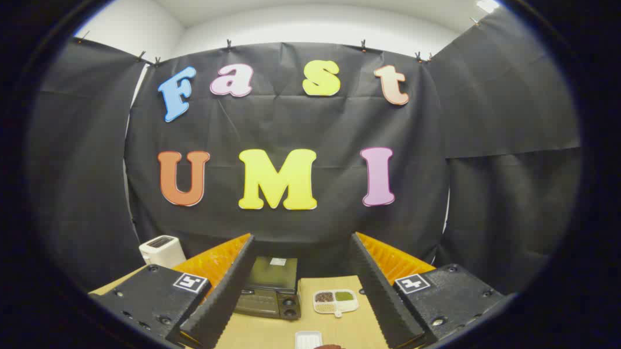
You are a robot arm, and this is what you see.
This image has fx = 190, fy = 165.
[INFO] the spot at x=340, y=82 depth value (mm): 821
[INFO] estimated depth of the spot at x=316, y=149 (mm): 828
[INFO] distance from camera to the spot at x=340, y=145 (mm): 823
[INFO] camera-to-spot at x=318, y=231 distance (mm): 796
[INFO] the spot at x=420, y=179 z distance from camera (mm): 808
